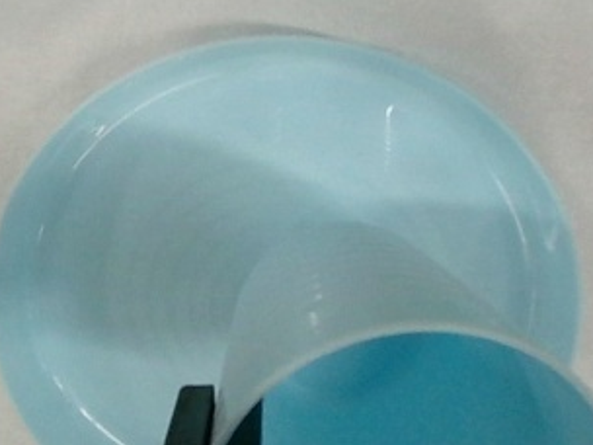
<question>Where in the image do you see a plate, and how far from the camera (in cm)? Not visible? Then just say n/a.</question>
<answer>(219, 207), 23.7 cm</answer>
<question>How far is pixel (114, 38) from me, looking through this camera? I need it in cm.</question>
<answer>22.0 cm</answer>
